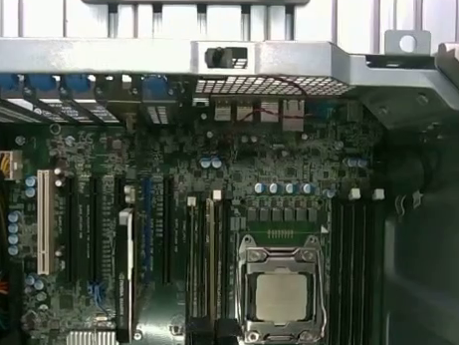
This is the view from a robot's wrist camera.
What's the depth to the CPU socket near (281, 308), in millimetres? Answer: 332 mm, roughly.
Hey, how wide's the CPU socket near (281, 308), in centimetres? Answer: Roughly 7.4 cm.
